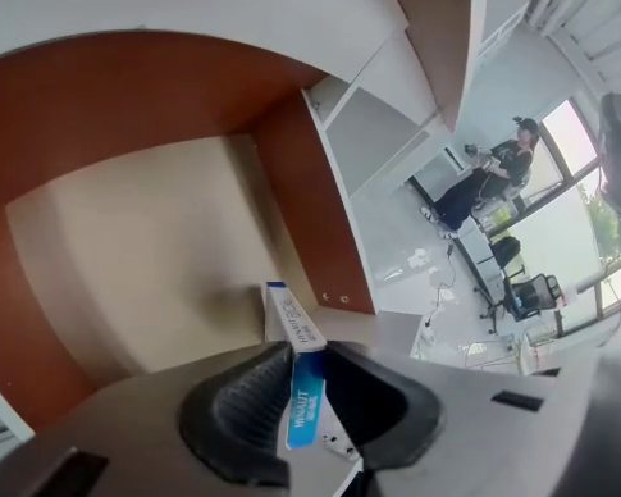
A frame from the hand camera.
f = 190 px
Give me the range from the camera to the open drawer seen at (135, 254). No need to be exact.
Answer:
About 5in from the camera.
Looking at this photo, would you say the spot at (420, 291) is nearer to the camera than the spot at (228, 236)? True or false?
Answer:
False.
How far from the open drawer seen at (135, 254) is the spot at (459, 336)? No need to be exact.
Answer:
My estimate is 103in.
How much farther from the camera is the spot at (459, 336) than the spot at (361, 169)? No need to be exact.
Answer:
The gap is 43in.
Find the distance between the spot at (258, 187) and the camera. No need to be exact.
Answer:
It's roughly 8in from the lens.
